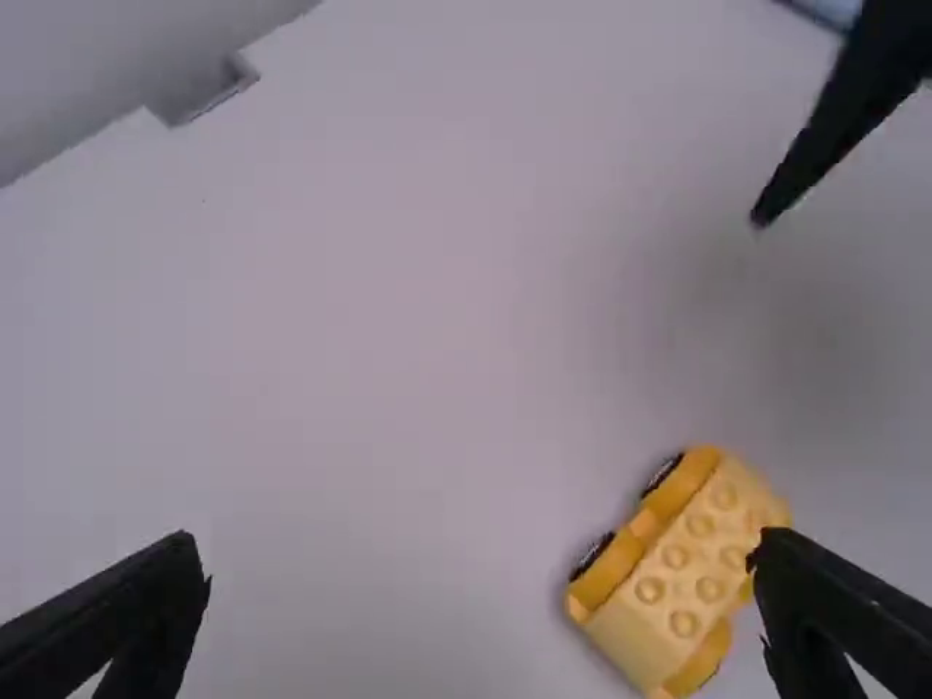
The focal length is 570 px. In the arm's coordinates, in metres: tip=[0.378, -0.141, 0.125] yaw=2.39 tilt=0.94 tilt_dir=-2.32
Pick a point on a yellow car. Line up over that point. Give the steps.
Yellow car: at (690, 574)
Spot straight below the gripper: (482, 617)
Offset right in the image ≈ 0.078 m
Offset up in the image ≈ 0.013 m
Image right, in the arm's axes = (cos(yaw), sin(yaw)) = (cos(2.39), sin(2.39)) = (-0.731, 0.683)
Image up, in the arm's axes = (-sin(yaw), cos(yaw)) = (-0.683, -0.731)
Move = offset right × image right + offset up × image up = 0.078 × (-0.731, 0.683) + 0.013 × (-0.683, -0.731) = (-0.066, 0.044) m
Target = tip + move = (0.378, -0.141) + (-0.066, 0.044) = (0.312, -0.097) m
Distance to move = √((-0.066)² + 0.044²) = 0.079 m
Lined up already (within 0.02 m)? 0.079 ≥ 0.02, so no
